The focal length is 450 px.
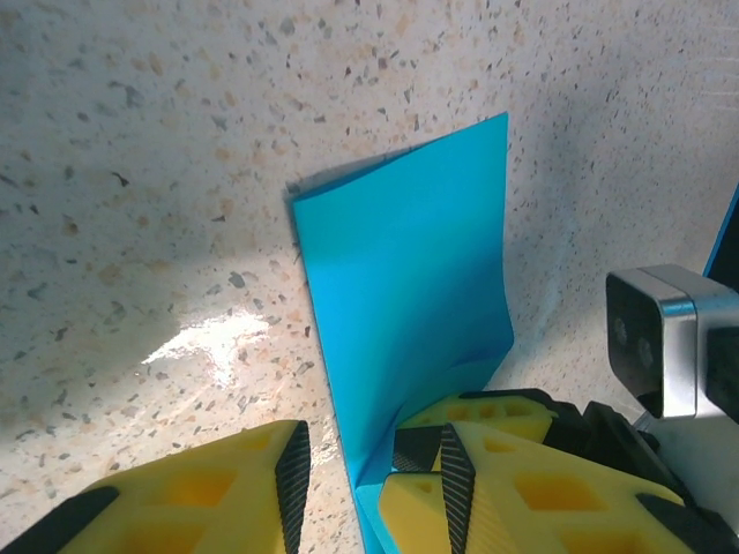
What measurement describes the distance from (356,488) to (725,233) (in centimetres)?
59.2

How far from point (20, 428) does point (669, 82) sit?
12.76 inches

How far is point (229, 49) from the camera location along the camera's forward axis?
90 millimetres

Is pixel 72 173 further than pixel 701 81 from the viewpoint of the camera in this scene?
No

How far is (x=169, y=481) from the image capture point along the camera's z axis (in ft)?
0.215

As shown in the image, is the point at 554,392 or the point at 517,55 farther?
the point at 554,392

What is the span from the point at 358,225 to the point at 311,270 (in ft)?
0.063

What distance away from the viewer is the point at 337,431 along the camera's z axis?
0.155 meters

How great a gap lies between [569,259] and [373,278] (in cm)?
14.5

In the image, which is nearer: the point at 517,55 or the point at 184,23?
the point at 184,23

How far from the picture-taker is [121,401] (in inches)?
3.90

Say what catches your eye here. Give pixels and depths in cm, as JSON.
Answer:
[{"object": "paper", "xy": [404, 300], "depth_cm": 15.5}]

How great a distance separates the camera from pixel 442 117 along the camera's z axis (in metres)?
0.139

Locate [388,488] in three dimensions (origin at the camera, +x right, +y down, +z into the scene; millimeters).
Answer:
(6, 71, 149)

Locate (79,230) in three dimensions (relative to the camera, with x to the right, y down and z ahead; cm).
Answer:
(-5.4, -0.9, 8.3)

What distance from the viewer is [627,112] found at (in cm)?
22.9

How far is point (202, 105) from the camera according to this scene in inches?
3.56

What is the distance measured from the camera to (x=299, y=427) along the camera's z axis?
84 mm
